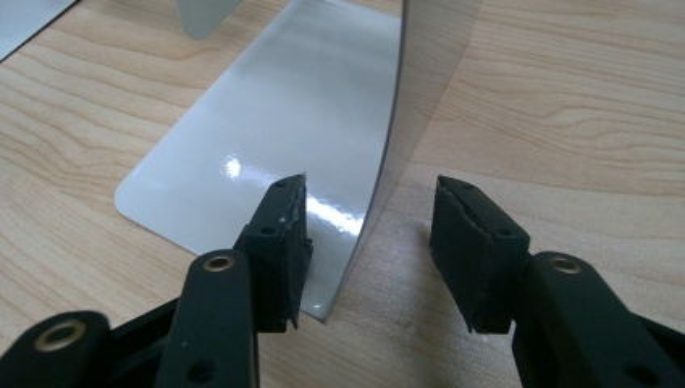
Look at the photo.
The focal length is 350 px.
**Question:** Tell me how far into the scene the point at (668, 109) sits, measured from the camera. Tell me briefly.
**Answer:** Estimated at 13.8 cm.

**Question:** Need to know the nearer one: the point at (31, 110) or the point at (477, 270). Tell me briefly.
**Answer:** Looks like the point at (477, 270).

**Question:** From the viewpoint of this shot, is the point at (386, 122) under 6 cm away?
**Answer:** no

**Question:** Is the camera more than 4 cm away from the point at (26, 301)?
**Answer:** yes

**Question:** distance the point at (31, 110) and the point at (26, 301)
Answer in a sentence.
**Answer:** They're about 8.4 cm apart.

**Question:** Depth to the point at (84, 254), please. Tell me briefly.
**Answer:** Around 11.2 cm.

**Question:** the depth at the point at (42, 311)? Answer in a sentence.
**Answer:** I'd say 10.3 cm.

